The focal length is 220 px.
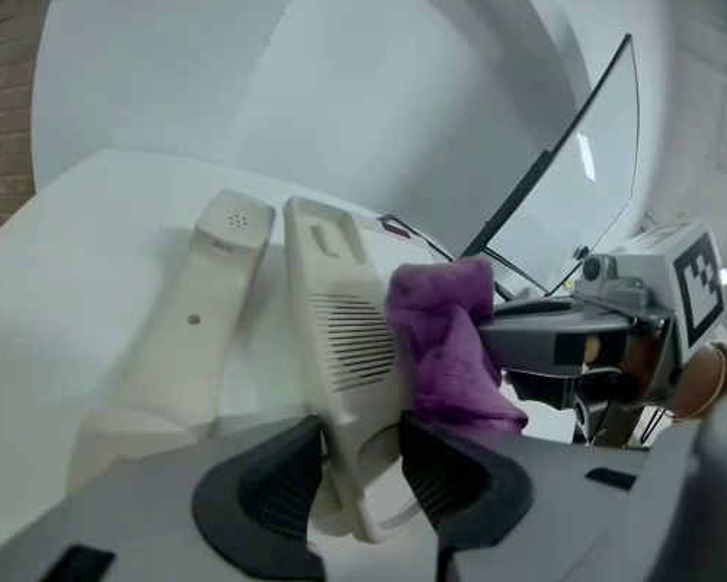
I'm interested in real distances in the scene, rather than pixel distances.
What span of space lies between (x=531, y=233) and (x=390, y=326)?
0.799 meters

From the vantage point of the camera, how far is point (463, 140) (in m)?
0.637

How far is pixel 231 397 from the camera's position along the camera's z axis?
10.8 cm

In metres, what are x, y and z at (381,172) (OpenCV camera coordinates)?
(0.056, -0.368, 0.639)

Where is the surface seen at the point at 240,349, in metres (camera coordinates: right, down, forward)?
(-0.083, 0.039, 0.133)

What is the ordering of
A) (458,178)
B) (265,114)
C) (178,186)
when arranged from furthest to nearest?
(458,178)
(265,114)
(178,186)

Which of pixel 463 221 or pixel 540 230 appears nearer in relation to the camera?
pixel 540 230

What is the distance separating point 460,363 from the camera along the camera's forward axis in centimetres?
9.4

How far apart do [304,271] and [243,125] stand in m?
0.360

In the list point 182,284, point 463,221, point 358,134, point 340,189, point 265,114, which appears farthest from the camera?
point 463,221

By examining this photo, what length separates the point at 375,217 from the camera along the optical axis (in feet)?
1.580

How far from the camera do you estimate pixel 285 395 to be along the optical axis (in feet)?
0.417

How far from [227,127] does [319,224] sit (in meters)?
0.322

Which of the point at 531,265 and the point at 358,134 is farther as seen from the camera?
the point at 531,265

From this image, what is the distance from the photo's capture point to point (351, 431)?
0.088 m

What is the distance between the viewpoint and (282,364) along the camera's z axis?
142mm

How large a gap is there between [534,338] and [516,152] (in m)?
1.035

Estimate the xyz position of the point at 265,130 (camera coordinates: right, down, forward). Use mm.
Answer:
(-167, -280, 317)

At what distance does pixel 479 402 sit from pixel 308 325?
8.7cm

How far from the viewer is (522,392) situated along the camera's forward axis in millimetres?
140

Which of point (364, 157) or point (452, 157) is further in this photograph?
point (452, 157)

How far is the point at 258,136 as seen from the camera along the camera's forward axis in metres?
0.319
